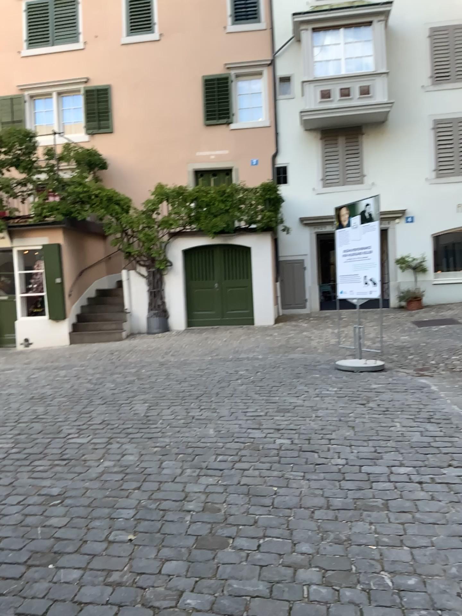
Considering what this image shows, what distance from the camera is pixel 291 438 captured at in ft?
13.3

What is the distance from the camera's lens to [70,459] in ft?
12.5

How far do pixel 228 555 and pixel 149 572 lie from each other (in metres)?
0.38

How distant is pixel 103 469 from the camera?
3.57 metres

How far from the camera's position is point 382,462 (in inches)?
138

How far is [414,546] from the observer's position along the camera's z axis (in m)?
2.46

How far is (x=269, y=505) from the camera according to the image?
2934 millimetres

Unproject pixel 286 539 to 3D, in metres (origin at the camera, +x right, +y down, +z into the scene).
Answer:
(0.28, 1.19, 2.56)

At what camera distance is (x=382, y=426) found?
4.24m

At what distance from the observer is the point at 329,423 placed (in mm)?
4379

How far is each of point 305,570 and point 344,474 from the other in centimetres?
112

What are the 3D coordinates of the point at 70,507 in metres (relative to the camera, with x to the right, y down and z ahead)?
(-0.94, 1.21, 3.00)

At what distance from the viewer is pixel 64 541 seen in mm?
2623

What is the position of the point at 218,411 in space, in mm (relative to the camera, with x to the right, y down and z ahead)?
(-106, 1059, 4922)
